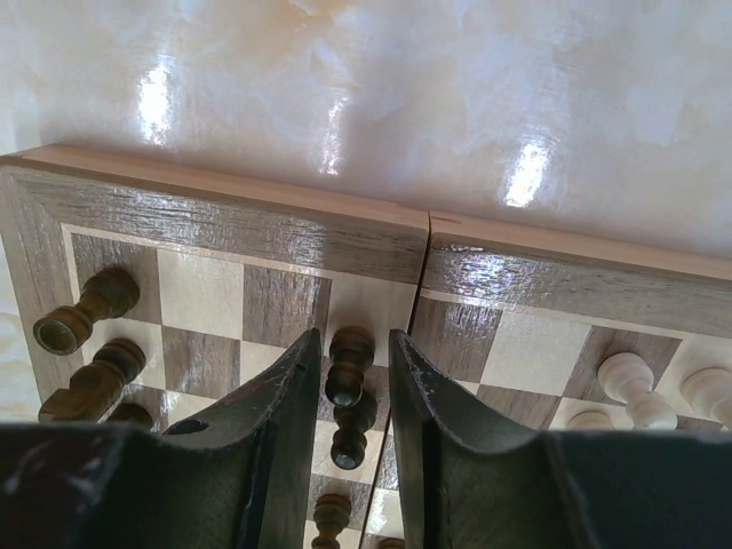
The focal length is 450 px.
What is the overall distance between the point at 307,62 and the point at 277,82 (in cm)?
1.2

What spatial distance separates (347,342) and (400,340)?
0.086ft

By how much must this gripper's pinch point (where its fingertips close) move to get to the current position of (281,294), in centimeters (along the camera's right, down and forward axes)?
(-2.5, -1.5, 0.2)

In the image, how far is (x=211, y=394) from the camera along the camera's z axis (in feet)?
0.57

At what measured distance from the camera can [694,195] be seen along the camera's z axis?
150mm

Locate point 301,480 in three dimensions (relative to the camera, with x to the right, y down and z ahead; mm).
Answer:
(-14, 44, 98)

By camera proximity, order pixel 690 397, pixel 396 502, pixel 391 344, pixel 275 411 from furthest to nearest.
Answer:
pixel 396 502 → pixel 690 397 → pixel 391 344 → pixel 275 411

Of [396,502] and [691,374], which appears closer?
[691,374]

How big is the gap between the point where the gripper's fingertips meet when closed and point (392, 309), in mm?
16

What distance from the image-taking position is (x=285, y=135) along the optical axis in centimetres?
15.3

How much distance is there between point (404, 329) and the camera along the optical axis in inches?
6.02

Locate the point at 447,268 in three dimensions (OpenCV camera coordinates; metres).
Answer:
(0.026, -0.003, 0.142)

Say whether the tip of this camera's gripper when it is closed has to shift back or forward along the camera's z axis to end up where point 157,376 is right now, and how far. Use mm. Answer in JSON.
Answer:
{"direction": "forward", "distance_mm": 24}

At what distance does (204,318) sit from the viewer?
0.16m

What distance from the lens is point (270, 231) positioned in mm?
142

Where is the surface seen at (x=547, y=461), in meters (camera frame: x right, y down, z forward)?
(0.013, 0.014, 0.033)

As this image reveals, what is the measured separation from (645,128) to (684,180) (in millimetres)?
23

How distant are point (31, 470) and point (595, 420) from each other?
170 millimetres

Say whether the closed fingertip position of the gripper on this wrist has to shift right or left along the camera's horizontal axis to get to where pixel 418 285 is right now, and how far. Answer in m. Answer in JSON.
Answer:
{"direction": "right", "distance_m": 0.021}

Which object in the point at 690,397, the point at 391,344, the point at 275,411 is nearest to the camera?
the point at 275,411

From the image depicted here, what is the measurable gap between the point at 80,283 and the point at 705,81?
0.21 m

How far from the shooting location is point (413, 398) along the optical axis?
89 millimetres

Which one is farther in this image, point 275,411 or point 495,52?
point 495,52

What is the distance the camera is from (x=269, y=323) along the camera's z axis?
0.16 m

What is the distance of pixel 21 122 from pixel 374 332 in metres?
0.15

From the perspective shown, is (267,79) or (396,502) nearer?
(267,79)

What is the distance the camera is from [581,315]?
145 millimetres
